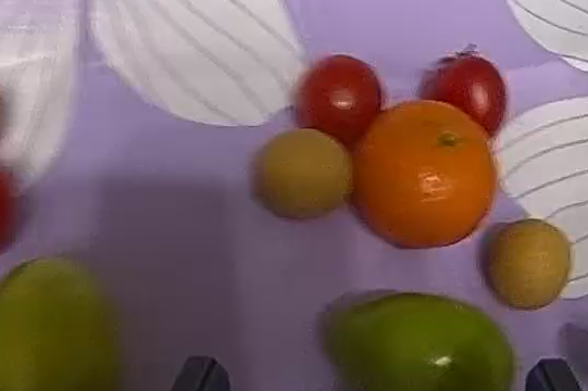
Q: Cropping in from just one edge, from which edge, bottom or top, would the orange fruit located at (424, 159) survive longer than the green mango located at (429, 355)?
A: Bottom.
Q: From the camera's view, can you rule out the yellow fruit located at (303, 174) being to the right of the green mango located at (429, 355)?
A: Yes.
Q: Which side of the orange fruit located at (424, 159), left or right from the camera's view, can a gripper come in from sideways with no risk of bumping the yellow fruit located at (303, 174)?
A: Right.
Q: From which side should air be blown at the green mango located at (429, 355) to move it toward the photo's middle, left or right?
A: Right.
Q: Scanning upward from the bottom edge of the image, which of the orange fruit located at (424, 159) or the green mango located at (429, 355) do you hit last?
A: The orange fruit.
